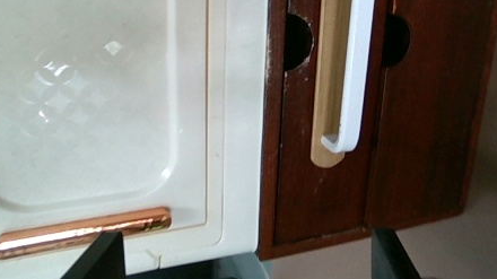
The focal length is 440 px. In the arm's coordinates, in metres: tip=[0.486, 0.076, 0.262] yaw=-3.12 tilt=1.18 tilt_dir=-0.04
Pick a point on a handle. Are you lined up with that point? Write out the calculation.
Handle: pixel (355, 26)
Spot straight below the gripper: right of the picture
Gap right in the picture ~ -0.092 m
Gap up in the picture ~ 0.069 m
Picture right, in the arm's axes = (cos(yaw), sin(yaw)) = (cos(-3.12), sin(-3.12)) = (-1.000, -0.022)
Picture up, in the arm's axes = (-sin(yaw), cos(yaw)) = (0.022, -1.000)
Move = gap right * picture right + gap up * picture up = -0.092 * (-1.000, -0.022) + 0.069 * (0.022, -1.000) = (0.094, -0.067) m
Goal = tip + move = (0.486, 0.076) + (0.094, -0.067) = (0.580, 0.009) m
Length of the move = sqrt(0.094**2 + (-0.067)**2) = 0.115 m
Lined up (within 0.02 m)? 0.115 >= 0.02, so no
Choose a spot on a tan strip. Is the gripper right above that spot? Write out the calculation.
Tan strip: pixel (329, 26)
Spot straight below the gripper: right of the picture
Gap right in the picture ~ -0.121 m
Gap up in the picture ~ 0.070 m
Picture right, in the arm's axes = (cos(yaw), sin(yaw)) = (cos(-3.12), sin(-3.12)) = (-1.000, -0.022)
Picture up, in the arm's axes = (-sin(yaw), cos(yaw)) = (0.022, -1.000)
Move = gap right * picture right + gap up * picture up = -0.121 * (-1.000, -0.022) + 0.070 * (0.022, -1.000) = (0.123, -0.067) m
Goal = tip + move = (0.486, 0.076) + (0.123, -0.067) = (0.609, 0.009) m
Length of the move = sqrt(0.123**2 + (-0.067)**2) = 0.140 m
Lined up (within 0.02 m)? 0.140 >= 0.02, so no
